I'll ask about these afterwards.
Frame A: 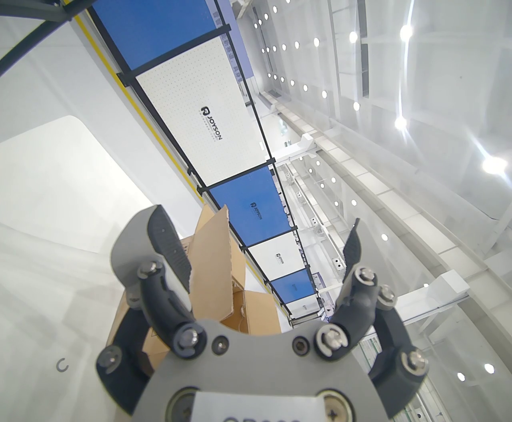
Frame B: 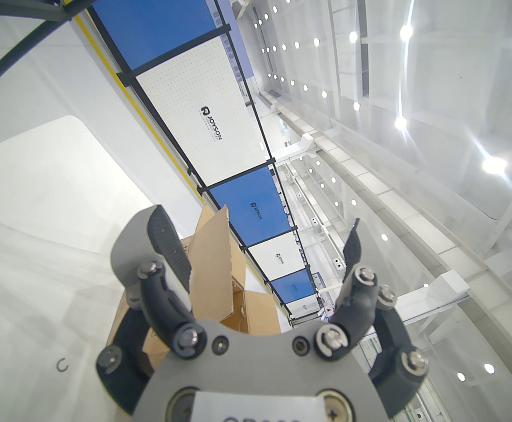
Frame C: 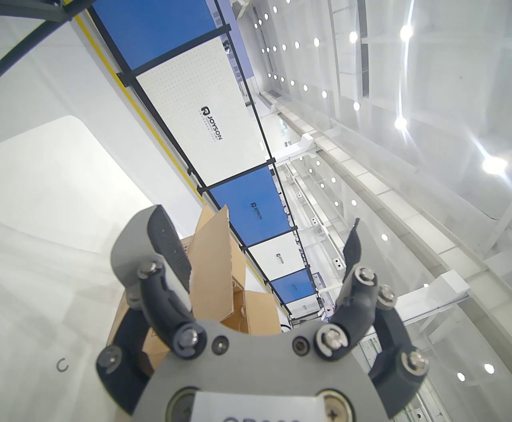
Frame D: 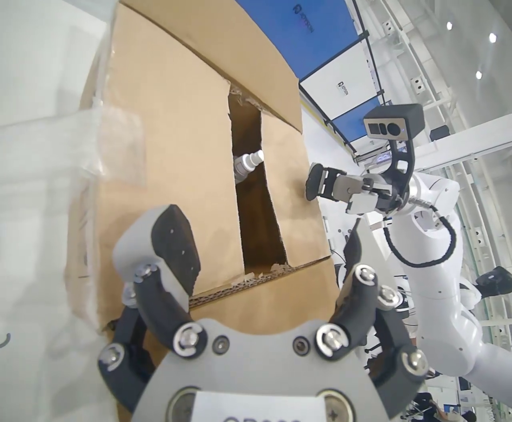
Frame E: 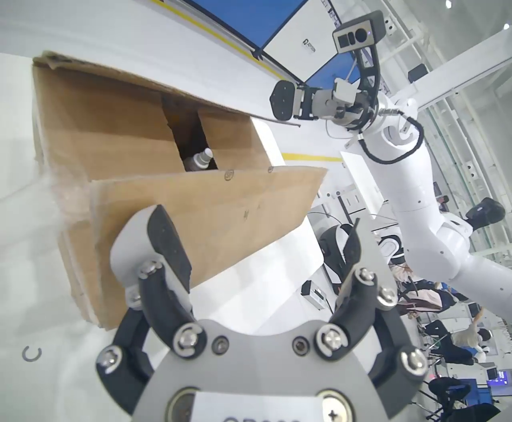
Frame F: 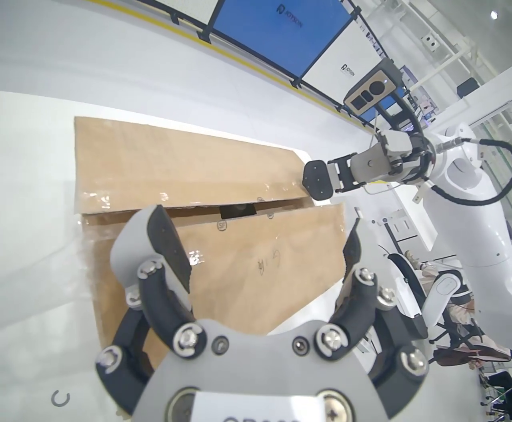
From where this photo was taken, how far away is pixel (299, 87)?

2.97 m

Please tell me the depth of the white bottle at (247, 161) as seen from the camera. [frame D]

0.26 m

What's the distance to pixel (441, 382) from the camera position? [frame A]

4.63 m

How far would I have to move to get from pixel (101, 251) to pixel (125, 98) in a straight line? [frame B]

2.14 m

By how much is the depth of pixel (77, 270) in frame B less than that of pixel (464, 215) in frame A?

3.67 m

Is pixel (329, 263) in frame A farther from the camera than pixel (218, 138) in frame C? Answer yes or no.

yes

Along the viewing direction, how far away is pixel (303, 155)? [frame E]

2.76 m

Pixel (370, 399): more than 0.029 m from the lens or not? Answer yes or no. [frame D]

yes

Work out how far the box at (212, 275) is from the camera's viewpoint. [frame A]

0.31 m

